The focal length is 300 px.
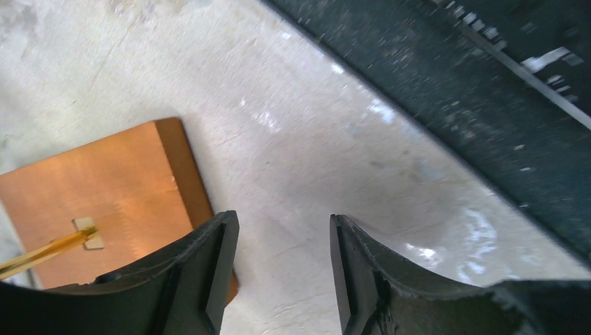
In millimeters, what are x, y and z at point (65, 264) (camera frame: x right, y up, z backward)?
(-187, -79, -243)

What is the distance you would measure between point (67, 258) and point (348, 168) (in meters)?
0.24

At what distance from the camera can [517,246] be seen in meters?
0.12

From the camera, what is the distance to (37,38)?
208 mm

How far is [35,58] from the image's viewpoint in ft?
0.71

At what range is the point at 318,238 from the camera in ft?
0.52

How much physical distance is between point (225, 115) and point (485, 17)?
0.12 metres

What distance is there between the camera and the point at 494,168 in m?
0.12

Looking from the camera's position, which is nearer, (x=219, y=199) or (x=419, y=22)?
(x=419, y=22)

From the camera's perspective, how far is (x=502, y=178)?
4.68 inches

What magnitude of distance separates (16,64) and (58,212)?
4.54 inches

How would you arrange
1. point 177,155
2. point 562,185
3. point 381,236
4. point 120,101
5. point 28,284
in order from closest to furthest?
point 562,185 < point 381,236 < point 177,155 < point 120,101 < point 28,284

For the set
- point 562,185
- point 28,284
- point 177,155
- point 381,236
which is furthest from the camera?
point 28,284

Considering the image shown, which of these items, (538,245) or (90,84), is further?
(90,84)

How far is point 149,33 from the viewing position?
0.17 meters

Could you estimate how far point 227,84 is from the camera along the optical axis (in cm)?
15.6

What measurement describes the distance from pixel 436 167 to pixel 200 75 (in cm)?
12.6

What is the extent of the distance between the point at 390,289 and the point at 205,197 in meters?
0.14

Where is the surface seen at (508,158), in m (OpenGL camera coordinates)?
(0.083, 0.004, -0.115)

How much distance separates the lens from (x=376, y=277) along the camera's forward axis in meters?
0.07

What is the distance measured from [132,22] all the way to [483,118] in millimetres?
185

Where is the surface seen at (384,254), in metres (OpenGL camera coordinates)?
(0.027, -0.027, -0.091)

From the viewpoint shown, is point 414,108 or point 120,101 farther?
point 120,101
